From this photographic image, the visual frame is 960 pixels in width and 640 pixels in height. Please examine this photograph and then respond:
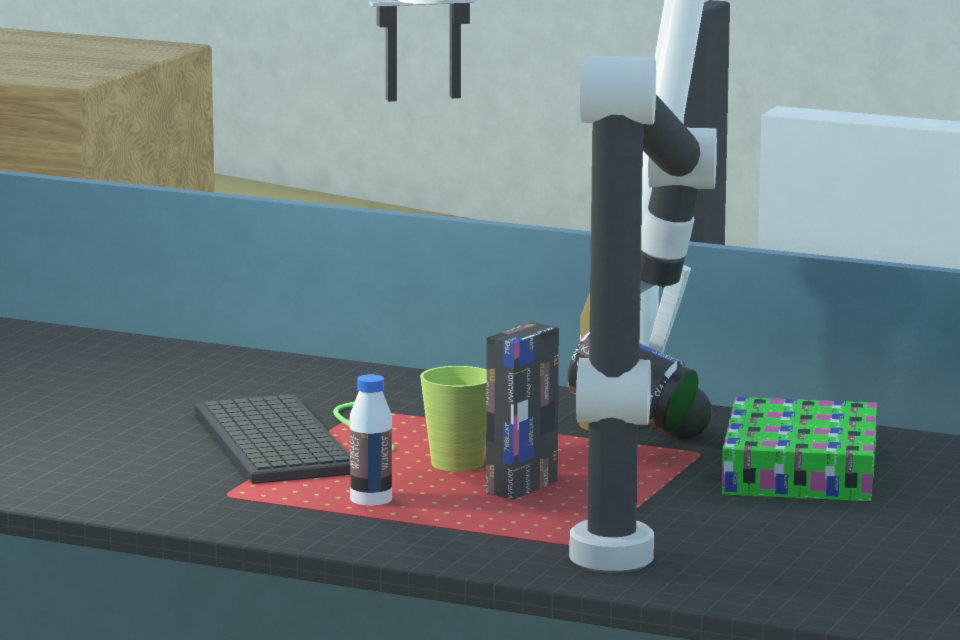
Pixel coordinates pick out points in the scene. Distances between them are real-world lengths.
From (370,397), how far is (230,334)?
93.2 centimetres

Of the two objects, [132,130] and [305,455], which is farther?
[132,130]

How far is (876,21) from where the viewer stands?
23.989ft

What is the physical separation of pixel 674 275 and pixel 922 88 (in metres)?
3.603

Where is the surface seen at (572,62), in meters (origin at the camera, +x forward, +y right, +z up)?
(7.849, 0.223, 0.622)

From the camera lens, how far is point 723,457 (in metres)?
3.741

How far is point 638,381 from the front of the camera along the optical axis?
11.315ft

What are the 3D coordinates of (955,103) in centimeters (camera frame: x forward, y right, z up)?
(723.2, 105.8, 48.2)

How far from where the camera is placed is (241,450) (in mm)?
3864

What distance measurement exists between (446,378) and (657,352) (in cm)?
25.3

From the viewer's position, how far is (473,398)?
380.2cm

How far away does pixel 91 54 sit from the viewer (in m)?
6.331

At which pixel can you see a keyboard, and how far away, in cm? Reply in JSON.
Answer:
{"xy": [274, 438], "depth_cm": 390.1}

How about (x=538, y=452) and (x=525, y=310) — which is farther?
(x=525, y=310)

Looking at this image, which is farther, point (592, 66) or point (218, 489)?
point (218, 489)

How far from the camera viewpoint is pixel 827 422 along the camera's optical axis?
3840 millimetres

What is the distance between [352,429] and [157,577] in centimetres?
111.6

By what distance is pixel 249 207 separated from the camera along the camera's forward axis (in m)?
4.526
